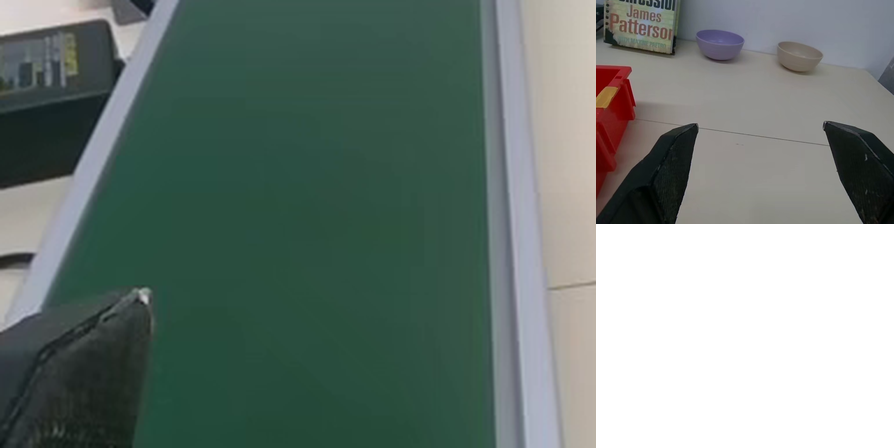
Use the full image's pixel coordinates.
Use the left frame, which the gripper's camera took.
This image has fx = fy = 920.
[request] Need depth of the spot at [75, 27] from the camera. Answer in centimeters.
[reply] 34.0 cm.
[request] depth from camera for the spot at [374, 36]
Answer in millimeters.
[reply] 234 mm.
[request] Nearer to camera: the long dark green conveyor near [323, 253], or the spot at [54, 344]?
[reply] The spot at [54, 344].
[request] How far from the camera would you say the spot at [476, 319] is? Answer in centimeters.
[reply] 15.9 cm.
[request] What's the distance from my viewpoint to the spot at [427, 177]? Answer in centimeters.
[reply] 18.9 cm.
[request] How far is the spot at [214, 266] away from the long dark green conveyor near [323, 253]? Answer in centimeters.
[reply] 2.1 cm.
